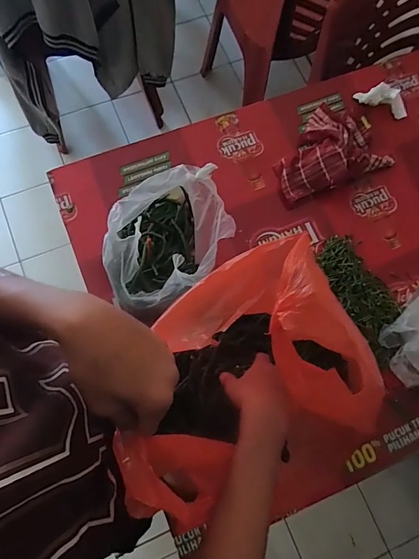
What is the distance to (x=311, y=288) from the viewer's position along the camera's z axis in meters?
0.35

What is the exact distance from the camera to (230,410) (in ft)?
1.86

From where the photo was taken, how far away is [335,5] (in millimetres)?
909

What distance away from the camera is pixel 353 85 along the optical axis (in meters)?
0.91

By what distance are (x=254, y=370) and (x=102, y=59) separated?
48.02 inches

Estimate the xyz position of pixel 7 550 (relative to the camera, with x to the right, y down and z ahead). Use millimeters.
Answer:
(-122, 163, 223)

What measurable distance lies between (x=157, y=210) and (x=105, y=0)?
2.518 ft

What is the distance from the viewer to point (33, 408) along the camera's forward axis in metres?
0.30

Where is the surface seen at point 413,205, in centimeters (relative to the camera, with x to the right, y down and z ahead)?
(46.1, -16.6, 85.7)

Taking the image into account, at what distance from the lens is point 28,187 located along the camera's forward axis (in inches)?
64.23

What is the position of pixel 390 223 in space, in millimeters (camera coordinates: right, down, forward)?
(399, -123, 834)

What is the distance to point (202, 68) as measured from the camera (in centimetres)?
179.2

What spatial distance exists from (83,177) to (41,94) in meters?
0.62

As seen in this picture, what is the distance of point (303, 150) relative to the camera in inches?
31.76

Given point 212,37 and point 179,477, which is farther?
point 212,37

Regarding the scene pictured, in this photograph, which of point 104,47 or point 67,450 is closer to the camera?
point 67,450

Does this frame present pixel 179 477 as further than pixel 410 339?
No

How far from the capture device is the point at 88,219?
859mm

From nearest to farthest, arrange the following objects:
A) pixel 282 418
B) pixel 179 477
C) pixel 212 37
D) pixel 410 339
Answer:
pixel 179 477 → pixel 282 418 → pixel 410 339 → pixel 212 37

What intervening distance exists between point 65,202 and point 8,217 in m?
1.04

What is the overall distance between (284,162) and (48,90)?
90.1cm

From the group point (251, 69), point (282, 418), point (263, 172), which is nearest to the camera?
point (282, 418)

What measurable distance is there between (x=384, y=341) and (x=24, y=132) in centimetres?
168.7
